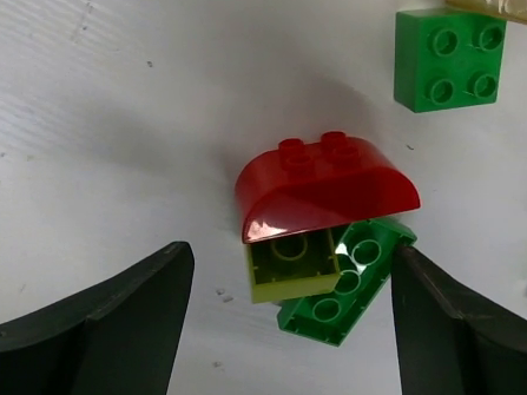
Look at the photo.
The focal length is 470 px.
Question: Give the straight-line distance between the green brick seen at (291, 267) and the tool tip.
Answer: Roughly 1.8 cm.

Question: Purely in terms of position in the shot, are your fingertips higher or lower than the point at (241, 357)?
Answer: Higher.

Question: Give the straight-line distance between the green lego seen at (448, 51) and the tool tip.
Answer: Roughly 8.5 cm.

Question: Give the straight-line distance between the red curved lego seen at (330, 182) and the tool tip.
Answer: Roughly 2.8 cm.

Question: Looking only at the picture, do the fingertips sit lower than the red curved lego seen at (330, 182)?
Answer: Yes.

